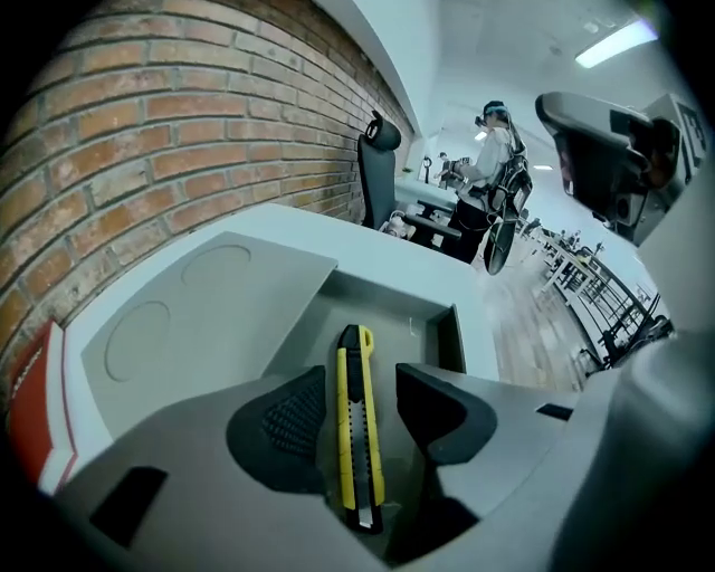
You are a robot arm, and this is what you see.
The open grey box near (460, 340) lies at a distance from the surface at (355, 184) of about 1.046 meters.
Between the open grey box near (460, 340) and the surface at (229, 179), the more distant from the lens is the surface at (229, 179).
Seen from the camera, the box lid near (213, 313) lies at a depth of 0.105 meters.
